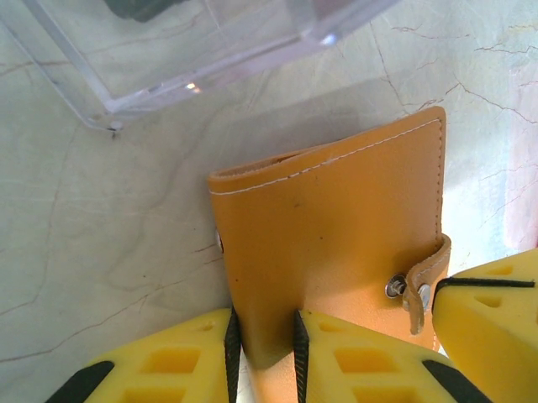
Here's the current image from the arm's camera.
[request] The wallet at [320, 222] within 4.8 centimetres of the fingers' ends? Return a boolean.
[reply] true
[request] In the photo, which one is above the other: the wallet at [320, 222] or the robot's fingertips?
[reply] the wallet at [320, 222]
